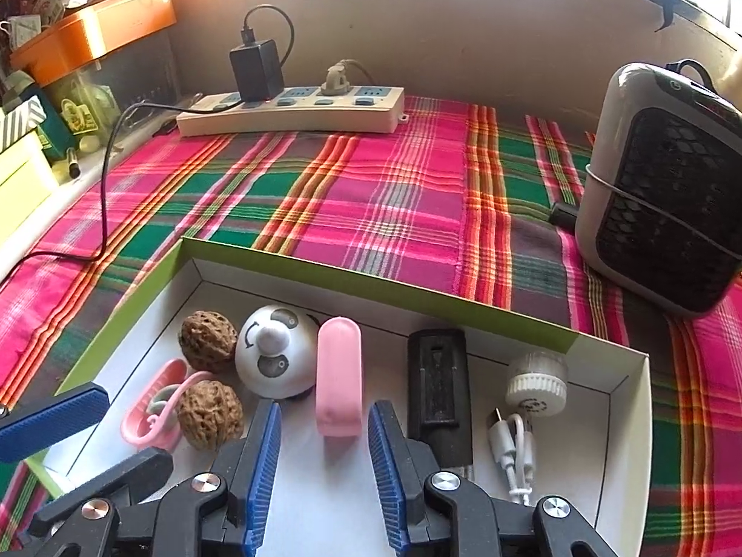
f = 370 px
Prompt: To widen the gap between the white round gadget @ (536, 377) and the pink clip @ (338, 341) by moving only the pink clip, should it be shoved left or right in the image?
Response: Left

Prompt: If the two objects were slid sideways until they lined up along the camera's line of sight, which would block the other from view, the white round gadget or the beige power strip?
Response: The white round gadget

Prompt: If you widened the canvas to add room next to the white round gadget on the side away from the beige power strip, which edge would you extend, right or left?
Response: Right

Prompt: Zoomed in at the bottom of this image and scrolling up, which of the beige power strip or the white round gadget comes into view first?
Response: The white round gadget

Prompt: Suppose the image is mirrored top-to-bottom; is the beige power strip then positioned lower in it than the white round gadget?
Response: Yes

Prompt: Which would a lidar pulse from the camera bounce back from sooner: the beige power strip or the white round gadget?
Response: The white round gadget

